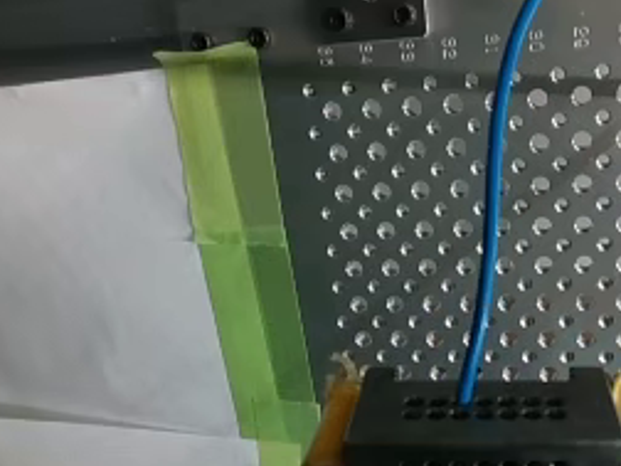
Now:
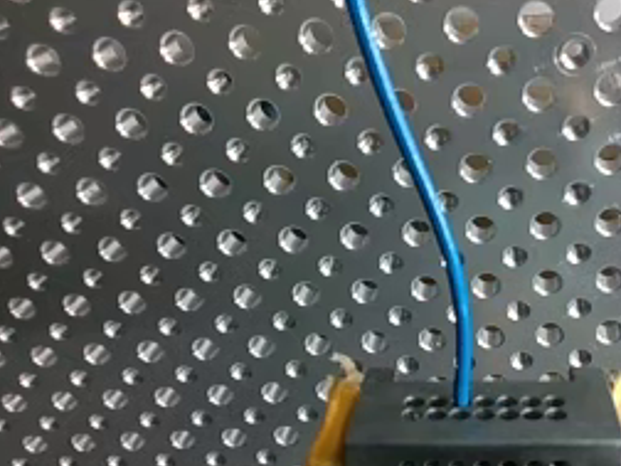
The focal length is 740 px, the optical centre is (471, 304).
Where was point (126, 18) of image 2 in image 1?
hidden
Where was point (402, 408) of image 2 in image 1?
on the gripper
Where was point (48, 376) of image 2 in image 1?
out of view
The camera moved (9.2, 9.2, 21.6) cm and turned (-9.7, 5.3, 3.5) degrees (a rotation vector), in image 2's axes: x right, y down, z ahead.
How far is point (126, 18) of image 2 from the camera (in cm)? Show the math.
In image 1: hidden, so can't triangulate
Depth: about 20.5 cm
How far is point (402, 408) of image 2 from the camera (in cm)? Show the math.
In image 1: it moves with the camera, so can't triangulate
Depth: about 11.8 cm
